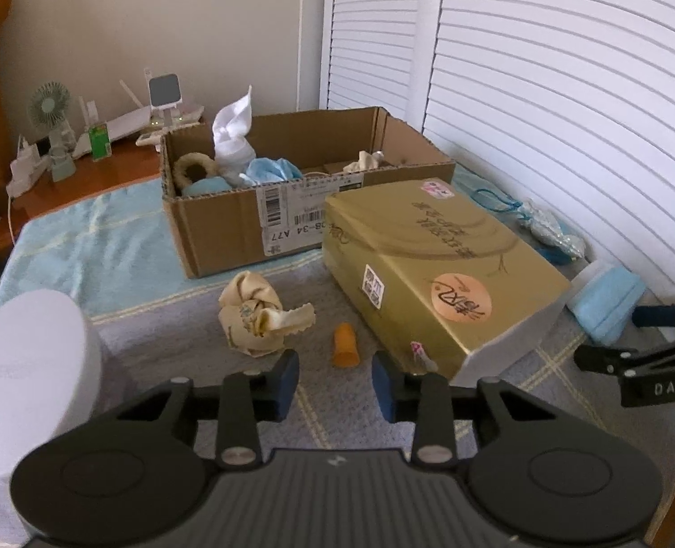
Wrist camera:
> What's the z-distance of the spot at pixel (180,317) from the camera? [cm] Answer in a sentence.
The estimated depth of the spot at pixel (180,317) from the camera is 20.0 cm.
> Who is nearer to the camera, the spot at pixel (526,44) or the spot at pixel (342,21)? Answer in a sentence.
Of the spot at pixel (526,44) and the spot at pixel (342,21), nearest the camera position is the spot at pixel (526,44).
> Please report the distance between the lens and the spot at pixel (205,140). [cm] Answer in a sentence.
The camera is separated from the spot at pixel (205,140) by 27.8 cm.
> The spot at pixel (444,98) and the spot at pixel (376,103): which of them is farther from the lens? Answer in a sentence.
Of the spot at pixel (444,98) and the spot at pixel (376,103), the camera is farther from the spot at pixel (376,103).
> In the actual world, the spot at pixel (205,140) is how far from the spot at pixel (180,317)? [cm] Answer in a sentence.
Between the spot at pixel (205,140) and the spot at pixel (180,317), the distance is 17.5 cm.
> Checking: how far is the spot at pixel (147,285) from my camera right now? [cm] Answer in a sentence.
Measured from the camera, the spot at pixel (147,285) is 22.0 cm away.
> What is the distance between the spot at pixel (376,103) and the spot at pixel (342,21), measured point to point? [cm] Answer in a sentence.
A string stretched from the spot at pixel (376,103) to the spot at pixel (342,21) would measure 26.4 cm.
